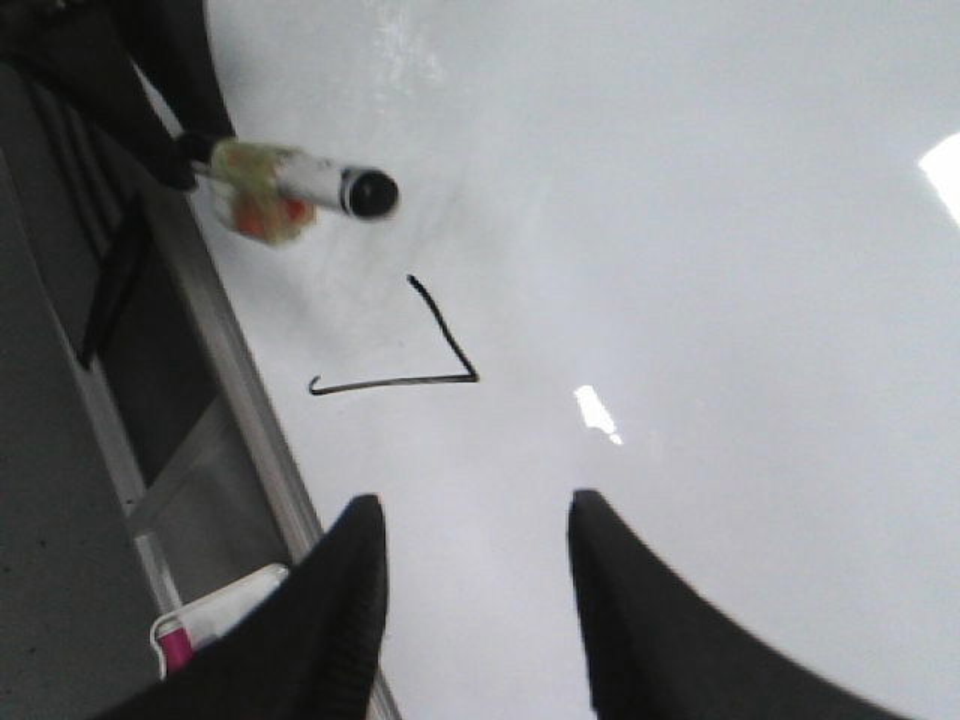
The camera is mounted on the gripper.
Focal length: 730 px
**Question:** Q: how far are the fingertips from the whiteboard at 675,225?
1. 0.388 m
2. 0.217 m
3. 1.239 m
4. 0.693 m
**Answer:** 2

